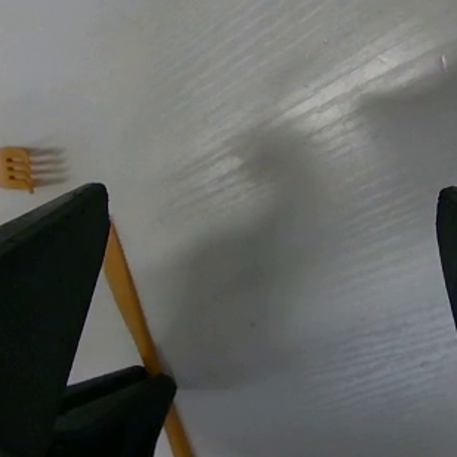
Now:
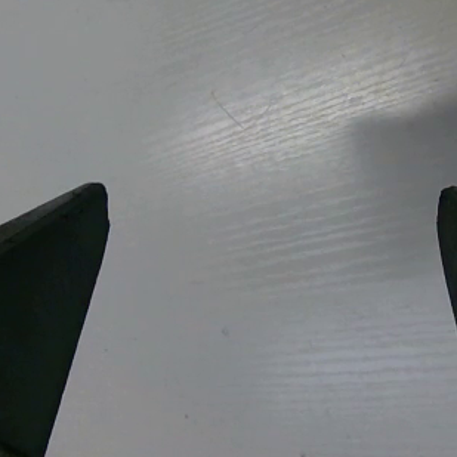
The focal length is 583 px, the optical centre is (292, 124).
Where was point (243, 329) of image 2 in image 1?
[173, 214]
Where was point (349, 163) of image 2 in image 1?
[224, 22]
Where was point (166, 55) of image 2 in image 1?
out of view
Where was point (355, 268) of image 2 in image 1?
[252, 120]
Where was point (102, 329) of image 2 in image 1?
hidden
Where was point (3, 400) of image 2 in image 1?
on the gripper
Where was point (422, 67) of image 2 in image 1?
out of view
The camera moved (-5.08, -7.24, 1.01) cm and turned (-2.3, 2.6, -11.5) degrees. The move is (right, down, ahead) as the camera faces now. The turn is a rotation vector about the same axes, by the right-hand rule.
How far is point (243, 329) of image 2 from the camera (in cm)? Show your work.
Match in image 1: (173, 214)
Lens distortion: small
With the camera's turn undone = (173, 214) rotated by (2.3, -2.6, 11.5) degrees = (133, 163)
Shift in y = 163 - 329 = -166 px
Pixels from centre = 163 - 124 = 39 px
Depth = (focal length * move down - pixels from centre * move ahead) / shift = (583 * (-7.24) - 39 * 1.01) / (-166) = (-4220.92 - 39.39) / (-166) = -4260.31 / (-166) = 25.7 cm
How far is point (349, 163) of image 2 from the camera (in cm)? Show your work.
Match in image 1: (224, 22)
Lens distortion: small
With the camera's turn undone = (224, 22) rotated by (2.3, -2.6, 11.5) degrees = (221, -17)
Shift in y = -17 - 163 = -180 px
Pixels from centre = -17 - 124 = -141 px
Depth = (focal length * move down - pixels from centre * move ahead) / shift = (583 * (-7.24) - (-141) * 1.01) / (-180) = (-4220.92 - (-142.41)) / (-180) = -4078.51 / (-180) = 22.7 cm
